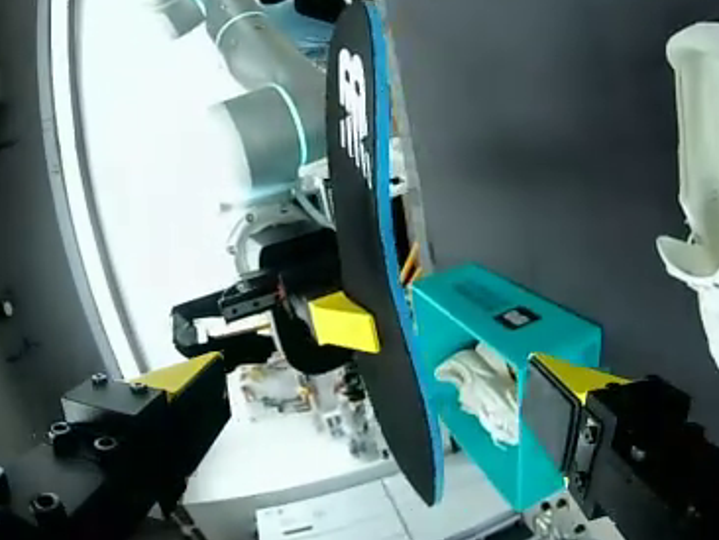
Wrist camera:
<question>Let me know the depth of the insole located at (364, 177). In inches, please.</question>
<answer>Looks like 6.3 in.</answer>
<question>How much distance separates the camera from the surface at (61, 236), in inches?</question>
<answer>Around 95.8 in.</answer>
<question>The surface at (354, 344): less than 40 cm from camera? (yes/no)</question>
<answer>yes</answer>
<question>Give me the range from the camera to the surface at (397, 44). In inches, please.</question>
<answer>Somewhere near 33.9 in.</answer>
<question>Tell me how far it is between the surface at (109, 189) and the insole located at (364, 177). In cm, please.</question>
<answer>Around 329.8 cm, point to point.</answer>
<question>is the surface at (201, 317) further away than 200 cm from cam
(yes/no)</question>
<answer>yes</answer>
